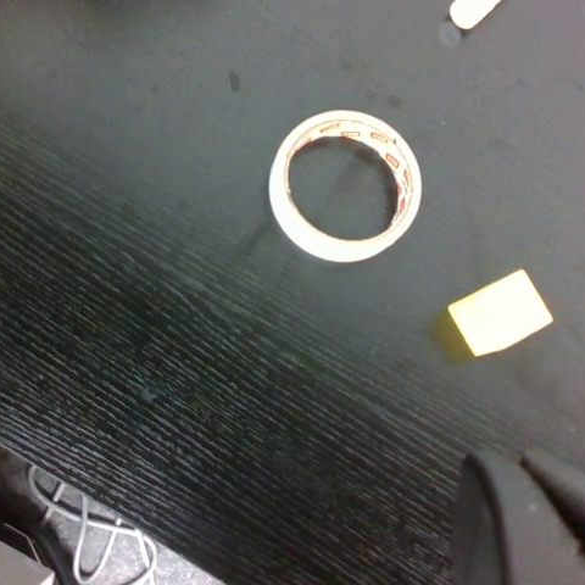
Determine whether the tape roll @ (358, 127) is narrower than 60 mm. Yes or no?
no
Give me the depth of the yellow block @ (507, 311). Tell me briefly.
The depth of the yellow block @ (507, 311) is 439 mm.
